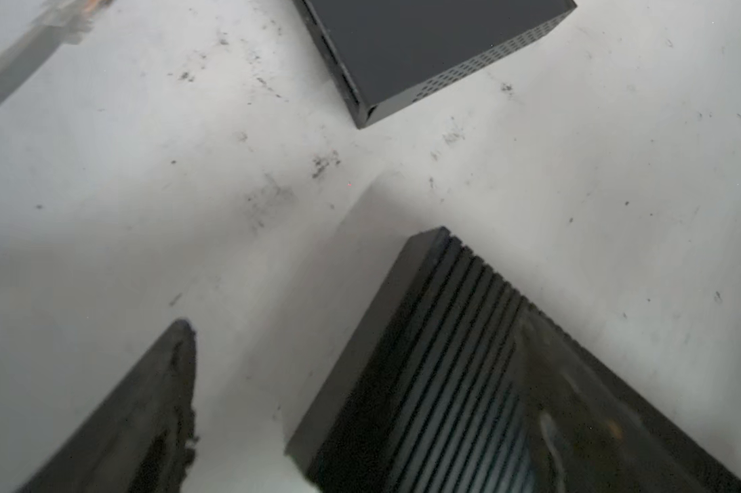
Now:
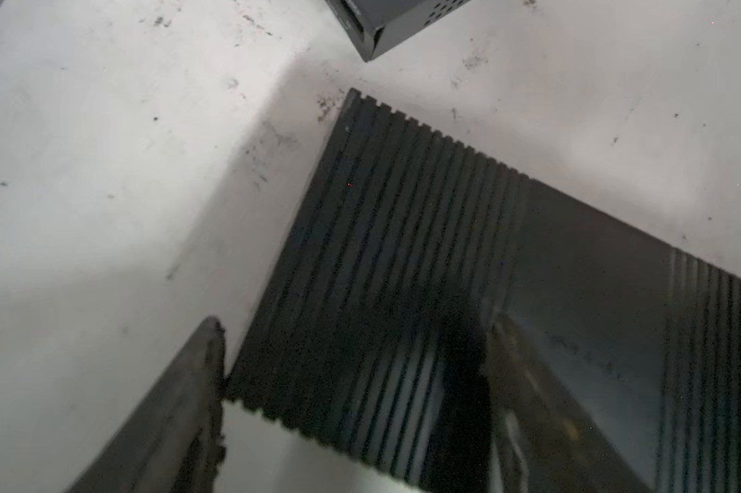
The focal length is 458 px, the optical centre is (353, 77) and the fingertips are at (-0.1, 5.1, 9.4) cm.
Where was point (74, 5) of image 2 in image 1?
[115, 55]
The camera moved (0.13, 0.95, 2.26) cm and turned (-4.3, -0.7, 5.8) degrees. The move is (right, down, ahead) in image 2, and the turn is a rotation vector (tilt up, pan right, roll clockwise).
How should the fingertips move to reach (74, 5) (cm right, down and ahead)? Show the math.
In image 1: (115, 55)
Lens distortion: small
With the camera's turn undone = (115, 55) rotated by (4.3, 0.7, -5.8) degrees = (118, 45)
Disparity in x = 118 - 74 = 44 px
Pixels from centre = 118 - 353 = -235 px
Depth = (focal length · move right - pixels from centre · move ahead) / disparity = (458 · 0.13 - (-235) · 2.26) / 44 = (59.54 - (-531.1)) / 44 = 590.64 / 44 = 13.4 cm
Right of the camera = (x - centre x) · depth / focal length = (74 - 353) · 13.4 / 458 = -8.2 cm
Down from the camera = (y - centre y) · depth / focal length = (5 - 77) · 13.4 / 458 = -2.1 cm
Offset = (right, down, depth) - fingertips = (-8.2, -2.1, 13.4) - (-0.1, 5.1, 9.4) = (-8.1, -7.2, 4.0) cm
Between the fingers? no
